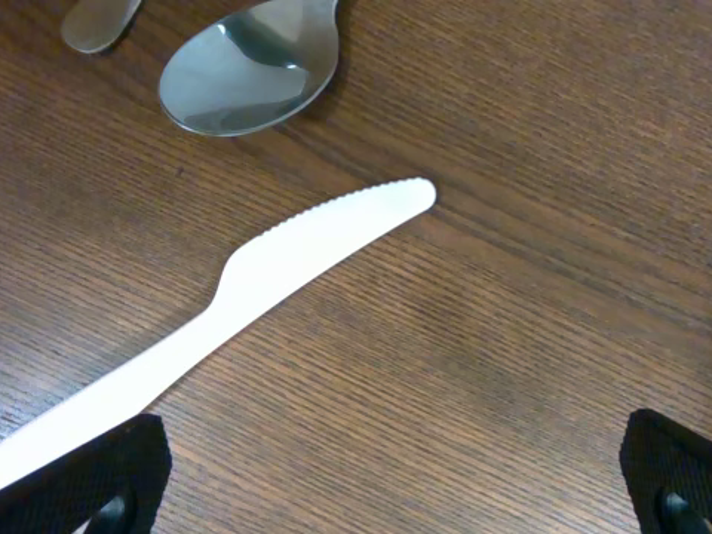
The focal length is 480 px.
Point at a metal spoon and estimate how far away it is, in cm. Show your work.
Position in the image: (251, 74)
Endpoints: (162, 103), (339, 37)
Size in the image = sqrt((339 - 162)**2 + (103 - 37)**2) = 189 px
Physical size ~ 6.0 cm
Distance = focal length * physical size / size in the image = 480 * 6.0 / 189 = 15.2 cm
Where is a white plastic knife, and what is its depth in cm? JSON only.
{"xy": [233, 289], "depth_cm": 16.0}
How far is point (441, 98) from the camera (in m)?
0.166
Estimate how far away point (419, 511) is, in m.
0.157
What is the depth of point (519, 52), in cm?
16.6
